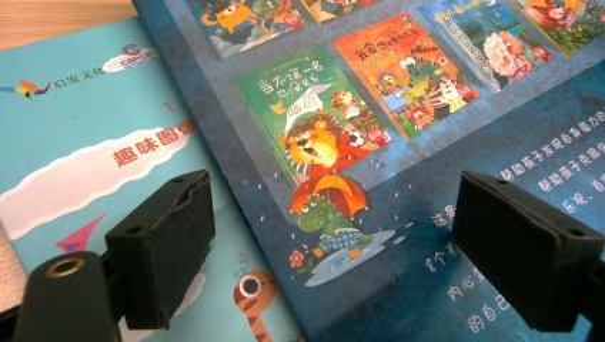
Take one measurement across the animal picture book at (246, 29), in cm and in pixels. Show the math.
True size ≈ 4.0 cm
Edge pixels: (200, 29), (296, 29)
Size in the image = 296 − 200 = 96 px
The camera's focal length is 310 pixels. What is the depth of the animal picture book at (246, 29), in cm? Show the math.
Distance from the camera = focal length × true size ÷ size in the image = 310 × 4.0 ÷ 96 = 12.9 cm
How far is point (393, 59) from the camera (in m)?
0.131
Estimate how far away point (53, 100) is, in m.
0.113
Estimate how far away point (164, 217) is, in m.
0.066
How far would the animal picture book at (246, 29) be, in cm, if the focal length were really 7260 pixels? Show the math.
Distance from the camera = focal length × true size ÷ size in the image = 7260 × 4.0 ÷ 96 = 302.5 cm
